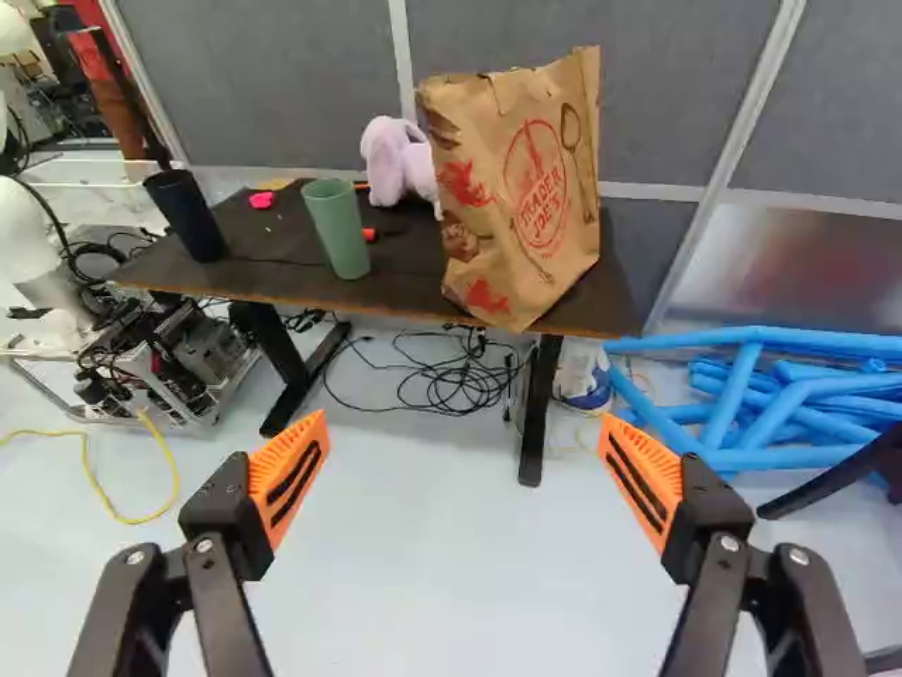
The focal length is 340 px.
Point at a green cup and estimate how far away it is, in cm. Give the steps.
Pixel: (337, 226)
Edge pixels: (318, 236), (361, 219)
Apparent size = √((361 − 318)² + (236 − 219)²) = 46 px
True size ≈ 8.2 cm
Distance = focal length × true size ÷ apparent size = 340 × 8.2 ÷ 46 = 60.6 cm
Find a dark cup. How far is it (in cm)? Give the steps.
Pixel: (185, 215)
Edge pixels: (169, 227), (207, 204)
Apparent size = √((207 − 169)² + (227 − 204)²) = 44 px
True size ≈ 8.6 cm
Distance = focal length × true size ÷ apparent size = 340 × 8.6 ÷ 44 = 66.5 cm
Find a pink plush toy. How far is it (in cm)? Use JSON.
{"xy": [399, 160], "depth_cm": 83.1}
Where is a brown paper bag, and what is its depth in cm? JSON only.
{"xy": [522, 184], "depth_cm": 49.9}
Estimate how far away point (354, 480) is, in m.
1.029
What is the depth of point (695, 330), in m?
1.271
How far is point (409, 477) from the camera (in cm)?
103.2
